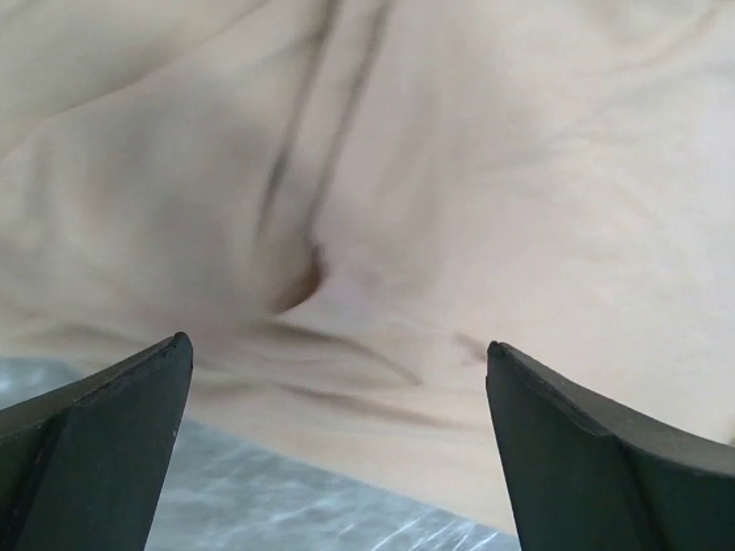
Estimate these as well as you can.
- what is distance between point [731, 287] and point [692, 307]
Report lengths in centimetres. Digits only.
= 4.2
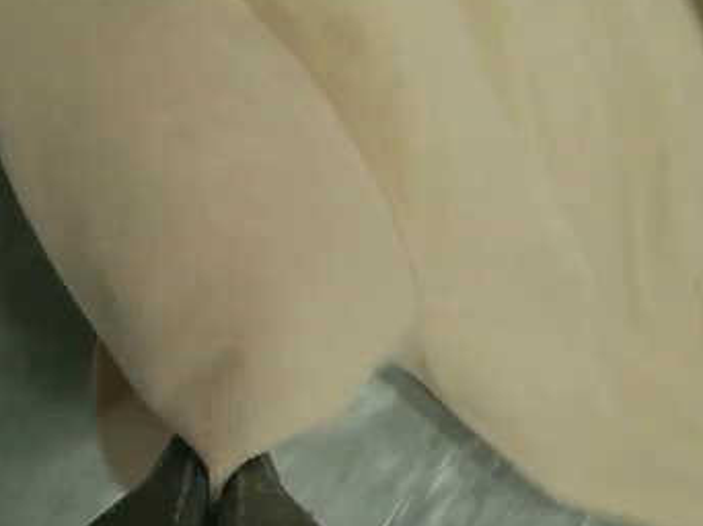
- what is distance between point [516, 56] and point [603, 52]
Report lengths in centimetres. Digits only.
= 7.7
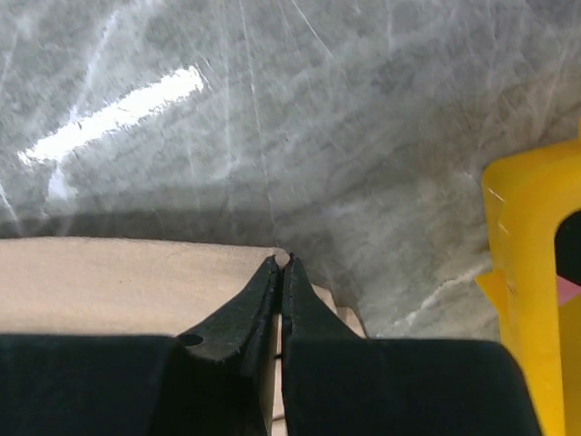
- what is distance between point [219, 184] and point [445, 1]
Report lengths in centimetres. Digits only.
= 11.3
